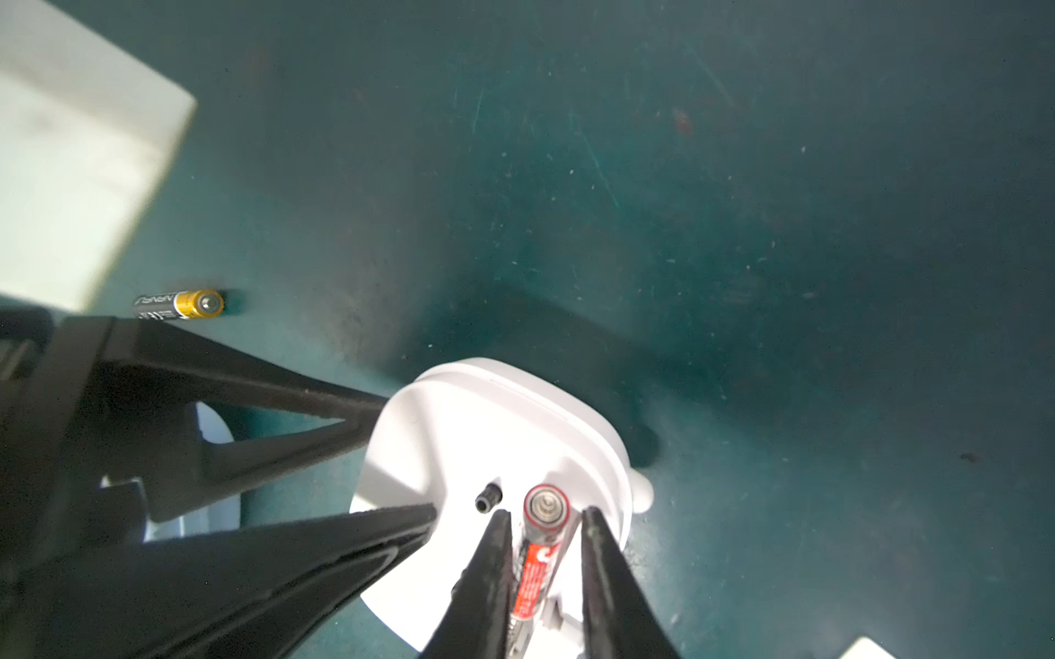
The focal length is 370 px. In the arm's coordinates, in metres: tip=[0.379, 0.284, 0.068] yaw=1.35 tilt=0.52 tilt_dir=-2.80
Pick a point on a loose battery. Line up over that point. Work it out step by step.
Loose battery: pixel (181, 306)
Going straight down, the gripper lands at: (546, 515)
Error right in the image ≈ -0.217 m
Error up in the image ≈ 0.056 m
Image right, in the arm's axes = (cos(yaw), sin(yaw)) = (cos(1.35), sin(1.35)) = (0.219, 0.976)
Image up, in the arm's axes = (-sin(yaw), cos(yaw)) = (-0.976, 0.219)
Move = error right · image right + error up · image up = -0.217 · (0.219, 0.976) + 0.056 · (-0.976, 0.219) = (-0.102, -0.200) m
New position = tip + move = (0.379, 0.284) + (-0.102, -0.200) = (0.277, 0.084) m
Length of the move = √((-0.102)² + (-0.200)²) = 0.225 m
Lined up before moving (within 0.02 m)? 0.225 ≥ 0.02, so no
